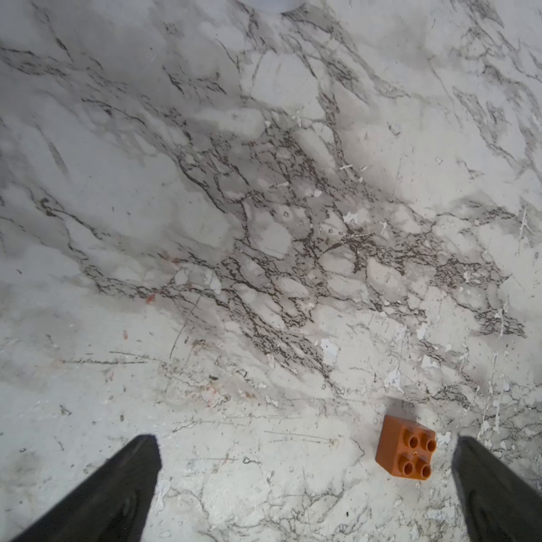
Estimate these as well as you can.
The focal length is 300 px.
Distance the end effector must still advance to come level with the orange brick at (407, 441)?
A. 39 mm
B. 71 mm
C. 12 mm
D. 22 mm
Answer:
B
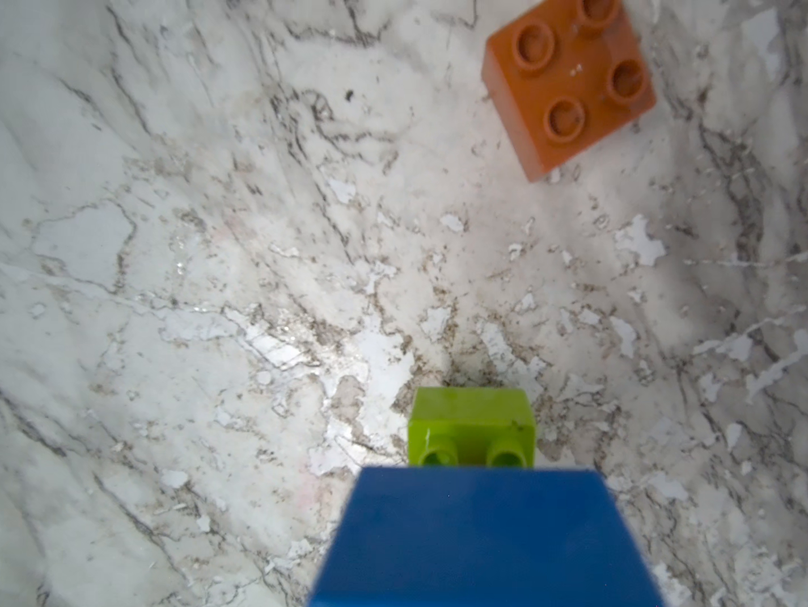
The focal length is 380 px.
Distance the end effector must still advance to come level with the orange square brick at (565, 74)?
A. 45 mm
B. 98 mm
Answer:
A
